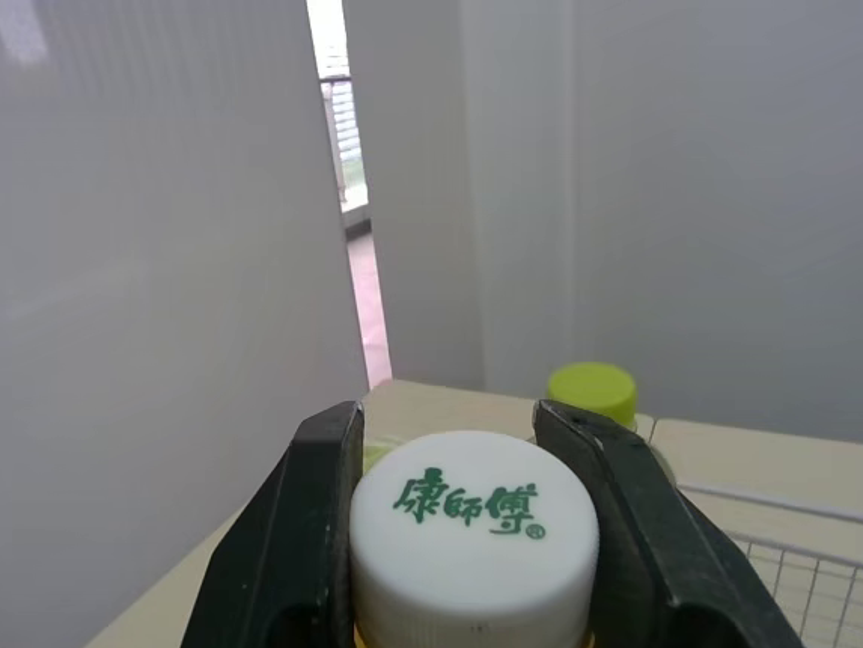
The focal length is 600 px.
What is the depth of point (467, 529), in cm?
7.0
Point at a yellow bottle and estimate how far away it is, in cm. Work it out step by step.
Location: (476, 528)
Edge pixels: (353, 577), (592, 577)
Size in the image = 592 - 353 = 239 px
True size ≈ 2.7 cm
Depth = focal length × true size / size in the image = 600 × 2.7 / 239 = 6.8 cm
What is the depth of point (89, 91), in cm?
56.8
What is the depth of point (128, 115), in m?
0.603
